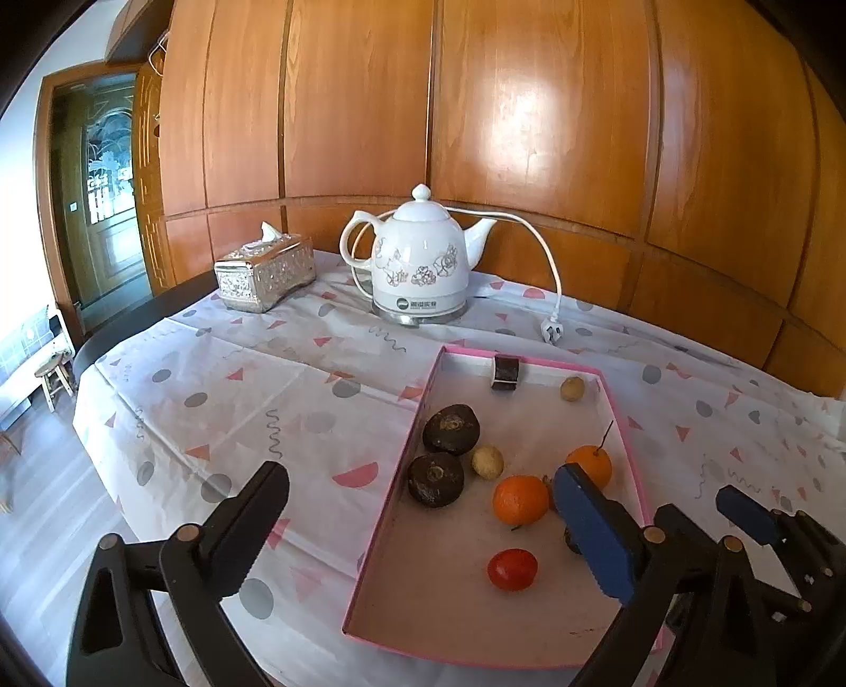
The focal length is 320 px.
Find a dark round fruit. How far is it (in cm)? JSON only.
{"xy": [436, 475], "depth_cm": 22.1}
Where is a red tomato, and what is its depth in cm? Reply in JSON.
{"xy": [512, 568], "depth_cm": 16.0}
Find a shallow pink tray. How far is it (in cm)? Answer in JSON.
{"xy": [424, 597], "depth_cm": 16.4}
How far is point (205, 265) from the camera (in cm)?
91.8
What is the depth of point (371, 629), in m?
0.144
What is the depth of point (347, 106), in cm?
48.7
